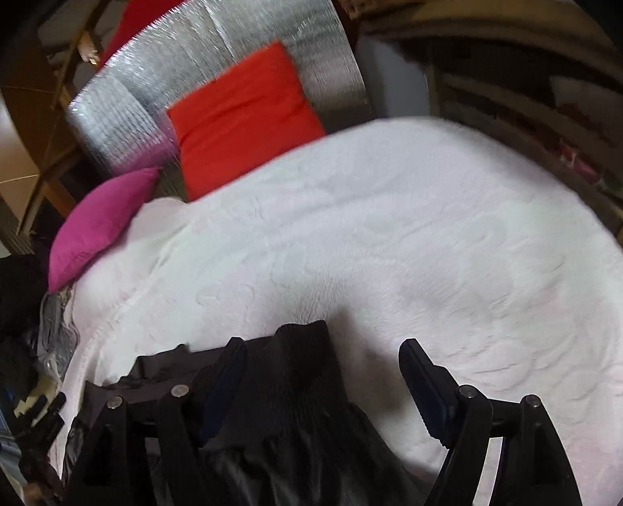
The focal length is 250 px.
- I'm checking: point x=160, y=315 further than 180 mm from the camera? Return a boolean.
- true
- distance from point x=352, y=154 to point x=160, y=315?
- They're about 39.0 cm apart.
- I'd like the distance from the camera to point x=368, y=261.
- Roughly 22.4 cm.
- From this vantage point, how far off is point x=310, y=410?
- Around 14.0 cm.
